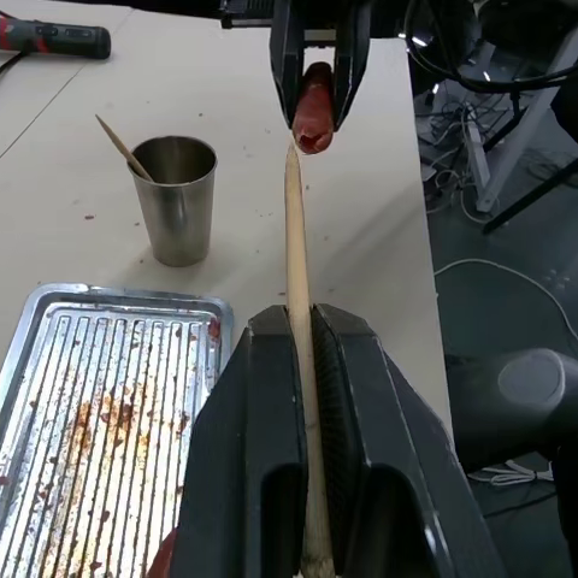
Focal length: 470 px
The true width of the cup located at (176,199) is 4.9 cm.
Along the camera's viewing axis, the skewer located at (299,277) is 10.2 cm out.
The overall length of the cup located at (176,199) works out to 9.4 cm.
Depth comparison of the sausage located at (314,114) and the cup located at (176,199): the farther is the cup.
